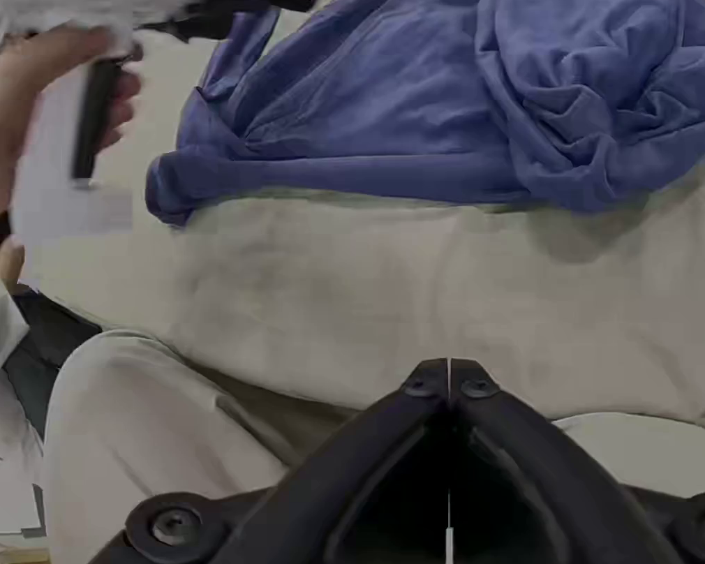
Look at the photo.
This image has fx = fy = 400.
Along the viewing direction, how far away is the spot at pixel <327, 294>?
The distance between the lens and the spot at pixel <327, 294> is 27.5 centimeters.
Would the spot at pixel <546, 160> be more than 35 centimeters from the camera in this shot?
No
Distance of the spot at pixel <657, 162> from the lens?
Seen from the camera, the spot at pixel <657, 162> lies at a depth of 16.2 centimeters.
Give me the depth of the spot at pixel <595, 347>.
The spot at pixel <595, 347> lies at roughly 18.7 centimeters from the camera.
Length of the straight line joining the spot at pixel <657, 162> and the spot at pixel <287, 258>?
The distance of the spot at pixel <657, 162> from the spot at pixel <287, 258> is about 25.4 centimeters.
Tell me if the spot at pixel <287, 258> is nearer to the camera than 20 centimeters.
No
